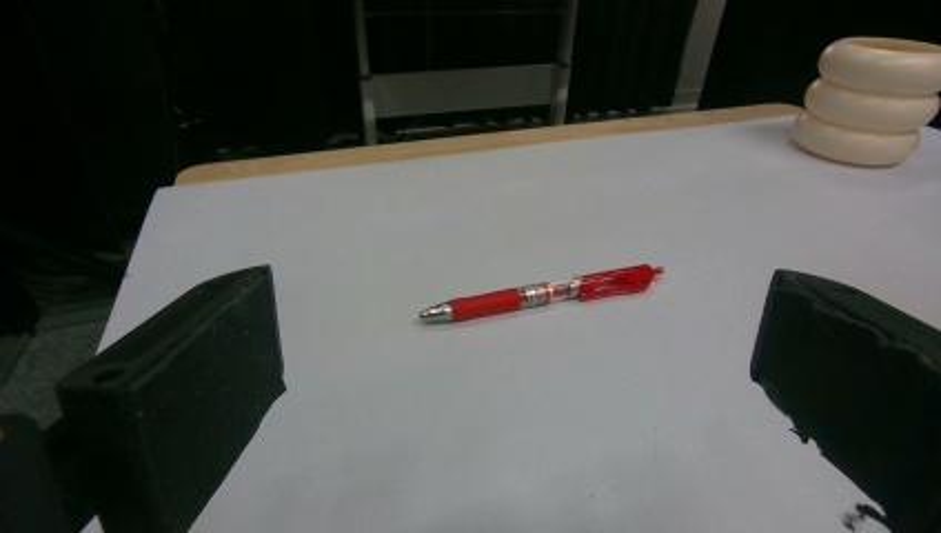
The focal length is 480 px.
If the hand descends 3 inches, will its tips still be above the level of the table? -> yes
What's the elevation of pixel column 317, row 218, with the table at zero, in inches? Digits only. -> 0.0
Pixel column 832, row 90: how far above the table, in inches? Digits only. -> 2.4
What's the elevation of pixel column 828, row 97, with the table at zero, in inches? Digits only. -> 2.2
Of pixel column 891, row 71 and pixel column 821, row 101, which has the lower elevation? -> pixel column 821, row 101
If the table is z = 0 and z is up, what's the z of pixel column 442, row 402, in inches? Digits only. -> 0.0
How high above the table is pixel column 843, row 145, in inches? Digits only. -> 0.7
